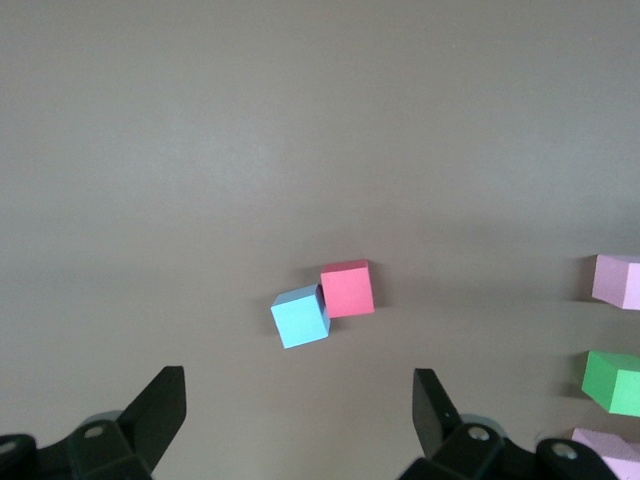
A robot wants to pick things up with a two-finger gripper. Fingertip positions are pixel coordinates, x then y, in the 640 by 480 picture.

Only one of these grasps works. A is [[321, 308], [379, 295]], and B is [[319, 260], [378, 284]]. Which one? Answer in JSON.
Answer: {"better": "B", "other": "blocked"}

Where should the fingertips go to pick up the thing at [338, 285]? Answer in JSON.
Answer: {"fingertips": [[317, 271], [376, 302]]}

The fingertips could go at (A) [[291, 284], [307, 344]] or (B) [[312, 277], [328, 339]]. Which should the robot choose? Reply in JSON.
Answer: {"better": "A", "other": "blocked"}

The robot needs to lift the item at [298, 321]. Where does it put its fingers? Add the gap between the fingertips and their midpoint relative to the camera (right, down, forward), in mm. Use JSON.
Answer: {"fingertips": [[291, 284], [307, 344]], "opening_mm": 88, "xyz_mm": [-32, 96, 530]}

